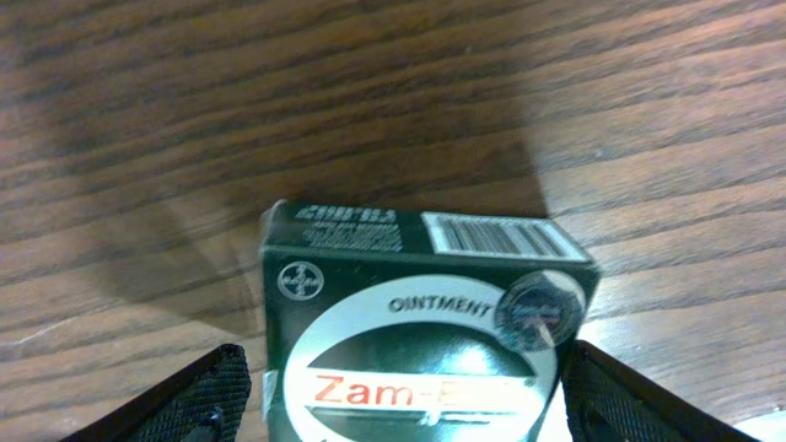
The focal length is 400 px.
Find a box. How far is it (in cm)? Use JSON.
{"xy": [426, 302], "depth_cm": 7.2}
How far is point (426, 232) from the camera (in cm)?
8.0
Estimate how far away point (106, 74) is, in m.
0.077
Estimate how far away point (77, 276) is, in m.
0.095
